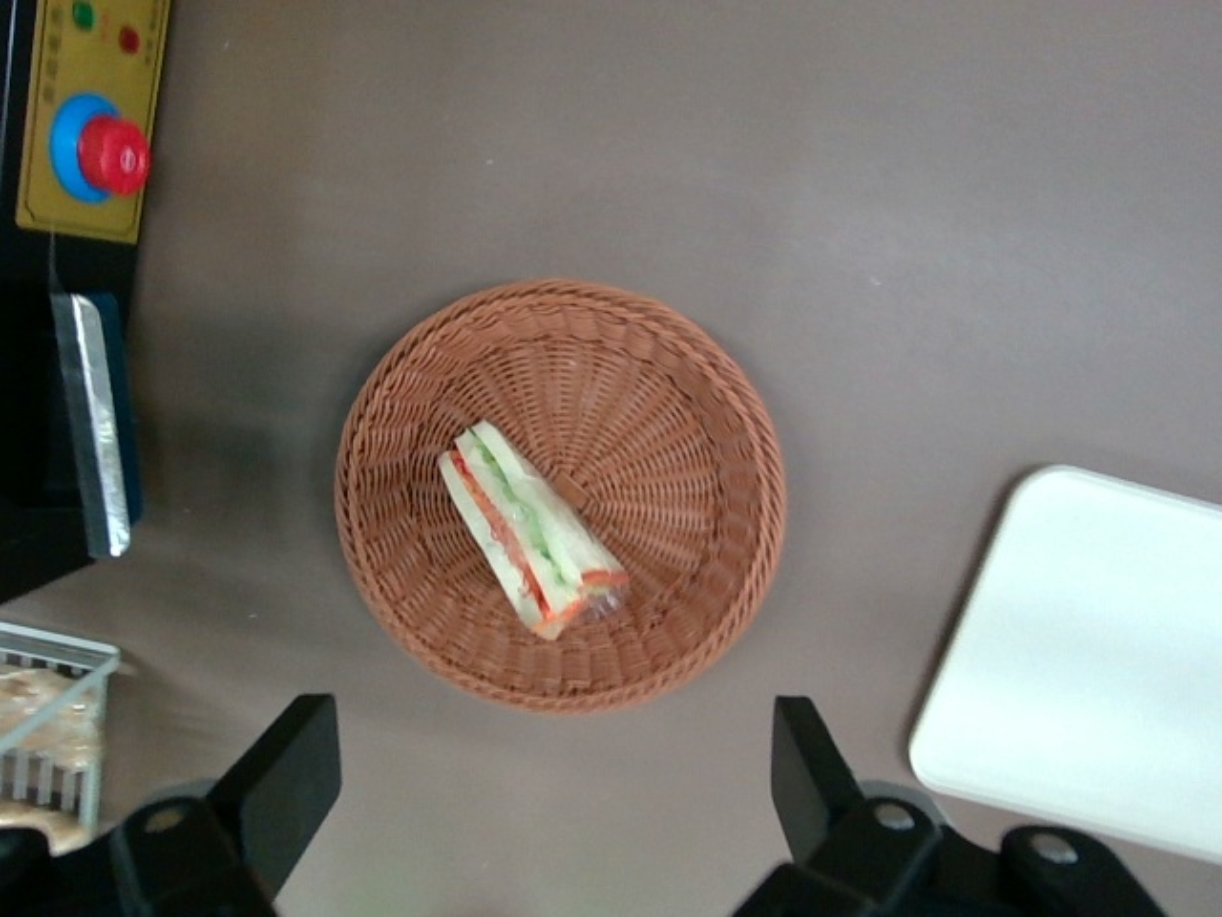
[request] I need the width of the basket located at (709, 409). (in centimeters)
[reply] It's about 29.3 centimeters across.
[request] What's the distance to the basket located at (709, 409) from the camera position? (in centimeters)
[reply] The basket located at (709, 409) sits about 49.0 centimeters away.
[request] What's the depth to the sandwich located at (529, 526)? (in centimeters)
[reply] Depth: 44.4 centimeters.
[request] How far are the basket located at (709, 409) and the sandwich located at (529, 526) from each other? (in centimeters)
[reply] They're about 14.3 centimeters apart.
